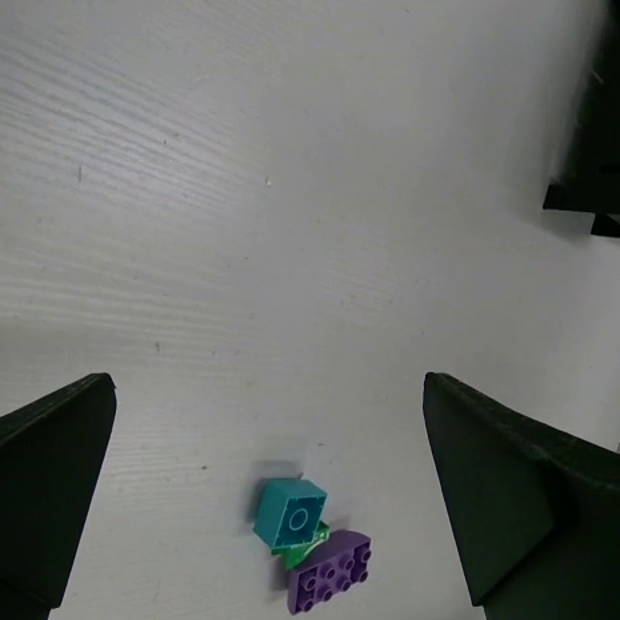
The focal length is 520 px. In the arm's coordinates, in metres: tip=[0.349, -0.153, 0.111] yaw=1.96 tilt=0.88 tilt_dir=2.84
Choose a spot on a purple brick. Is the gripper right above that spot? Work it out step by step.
Purple brick: pixel (336, 566)
Spot straight below the gripper: (131, 319)
Offset right in the image ≈ 0.115 m
Offset up in the image ≈ -0.178 m
Image right, in the arm's axes = (cos(yaw), sin(yaw)) = (cos(1.96), sin(1.96)) = (-0.379, 0.925)
Image up, in the arm's axes = (-sin(yaw), cos(yaw)) = (-0.925, -0.379)
Move = offset right × image right + offset up × image up = 0.115 × (-0.379, 0.925) + (-0.178) × (-0.925, -0.379) = (0.121, 0.174) m
Goal = tip + move = (0.349, -0.153) + (0.121, 0.174) = (0.470, 0.021) m
Distance to move = √(0.121² + 0.174²) = 0.212 m
Lined up (within 0.02 m)? 0.212 ≥ 0.02, so no
